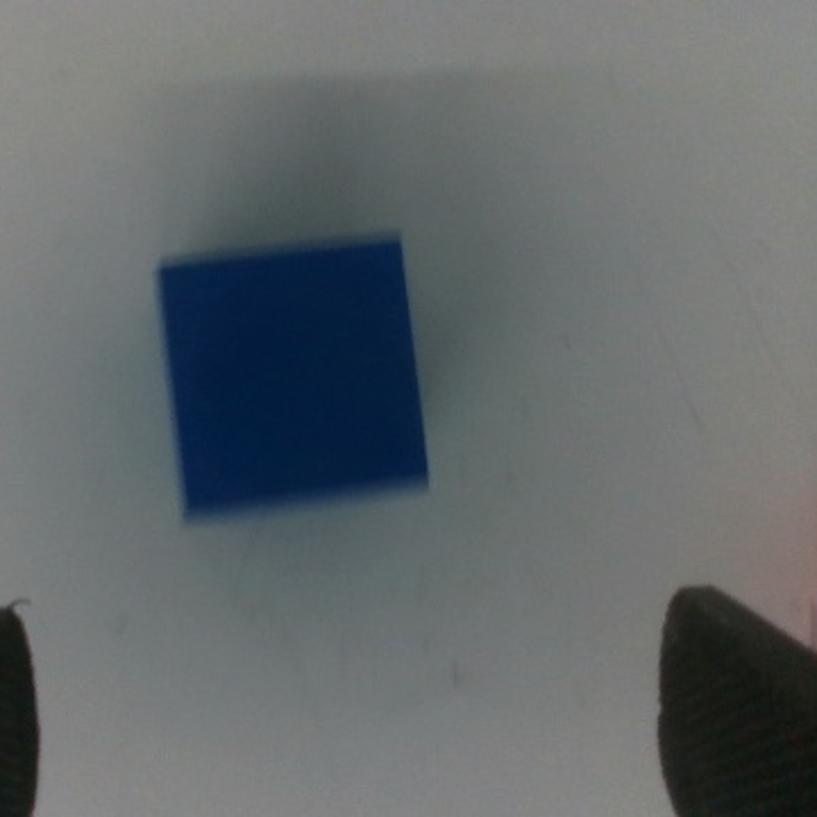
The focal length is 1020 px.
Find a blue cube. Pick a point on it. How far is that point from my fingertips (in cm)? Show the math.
Where the fingertips would meet: at (358, 660), depth ≈ 11.9 cm
Blue cube: at (291, 375), depth ≈ 20.1 cm
Ahead = object depth - fingertip depth = 20.1 - 11.9 = 8.2 cm
Right of the fingertips ≈ -1.1 cm
Down from the fingertips ≈ -3.6 cm
Distance = √(ahead² + right² + down²) = √(8.2² + (-1.1)² + (-3.6)²) = 9.0 cm
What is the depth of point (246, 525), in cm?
25.2
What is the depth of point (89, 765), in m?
0.250
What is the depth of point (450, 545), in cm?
25.6
